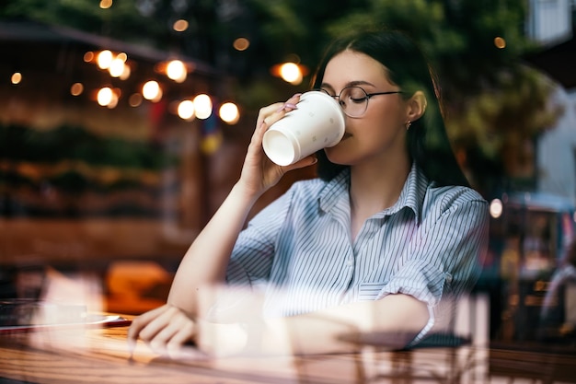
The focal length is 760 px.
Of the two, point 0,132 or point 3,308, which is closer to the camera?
point 3,308

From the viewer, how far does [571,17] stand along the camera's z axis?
203 centimetres

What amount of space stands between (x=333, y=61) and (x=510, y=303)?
1408mm

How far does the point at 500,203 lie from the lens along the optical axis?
2.03 metres

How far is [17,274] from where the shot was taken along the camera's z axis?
3.60m

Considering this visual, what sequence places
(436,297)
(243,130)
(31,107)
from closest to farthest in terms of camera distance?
(436,297) < (243,130) < (31,107)

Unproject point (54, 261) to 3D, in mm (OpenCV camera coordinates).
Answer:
(-1685, 498, 5465)

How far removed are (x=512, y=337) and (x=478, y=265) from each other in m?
0.79

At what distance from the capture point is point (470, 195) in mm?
1366

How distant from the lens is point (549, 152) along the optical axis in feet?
7.43

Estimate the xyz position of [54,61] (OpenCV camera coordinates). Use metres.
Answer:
(-1.14, -0.64, 3.70)

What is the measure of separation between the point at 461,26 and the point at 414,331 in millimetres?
1033

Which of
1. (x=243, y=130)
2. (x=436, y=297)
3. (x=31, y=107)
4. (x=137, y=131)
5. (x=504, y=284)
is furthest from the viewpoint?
(x=31, y=107)

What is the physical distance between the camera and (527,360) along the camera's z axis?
1.33m

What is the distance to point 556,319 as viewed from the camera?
235 centimetres

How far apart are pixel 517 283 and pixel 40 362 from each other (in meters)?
1.73

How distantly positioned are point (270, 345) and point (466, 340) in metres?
0.47

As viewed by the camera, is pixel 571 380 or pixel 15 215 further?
pixel 15 215

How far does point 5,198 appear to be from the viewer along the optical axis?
6.20 meters

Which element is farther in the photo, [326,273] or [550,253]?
[550,253]

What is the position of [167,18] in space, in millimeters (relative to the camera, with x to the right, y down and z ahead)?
(-365, -526, 2303)

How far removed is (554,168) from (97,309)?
134 cm

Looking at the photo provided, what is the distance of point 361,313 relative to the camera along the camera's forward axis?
1.35 meters
